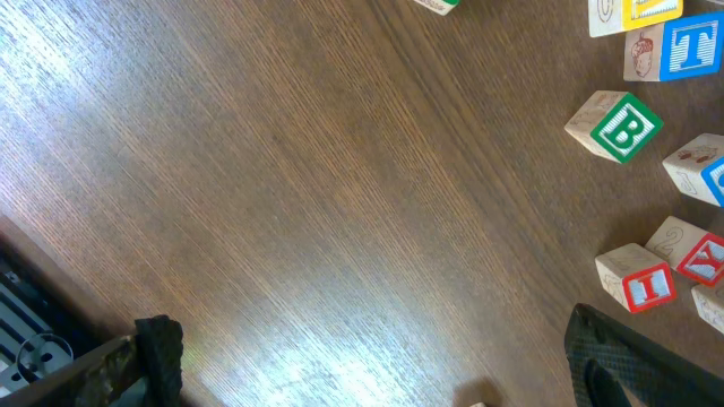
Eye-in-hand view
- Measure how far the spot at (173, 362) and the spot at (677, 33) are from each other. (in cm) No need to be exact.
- Roughly 27 cm
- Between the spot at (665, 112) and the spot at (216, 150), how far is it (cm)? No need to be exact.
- Roughly 30 cm
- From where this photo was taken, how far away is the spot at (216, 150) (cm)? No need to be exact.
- Roughly 25 cm
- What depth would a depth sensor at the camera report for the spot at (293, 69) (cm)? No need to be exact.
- Roughly 24 cm
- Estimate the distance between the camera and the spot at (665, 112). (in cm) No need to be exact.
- Roughly 24 cm
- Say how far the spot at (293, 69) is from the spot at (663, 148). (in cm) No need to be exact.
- Roughly 25 cm
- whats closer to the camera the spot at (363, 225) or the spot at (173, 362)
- The spot at (173, 362)
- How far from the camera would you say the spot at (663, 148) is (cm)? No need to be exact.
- Roughly 24 cm
